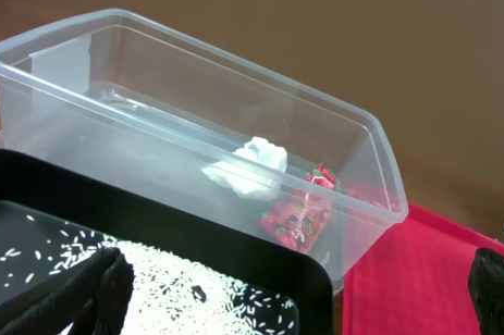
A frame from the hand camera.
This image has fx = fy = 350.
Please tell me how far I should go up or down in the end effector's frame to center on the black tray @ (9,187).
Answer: Down by 7.0 centimetres.
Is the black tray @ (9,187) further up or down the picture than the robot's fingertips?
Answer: Up.
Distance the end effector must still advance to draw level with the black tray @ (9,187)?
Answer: Around 14.2 centimetres.
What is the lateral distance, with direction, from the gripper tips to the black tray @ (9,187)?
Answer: Left by 21.2 centimetres.
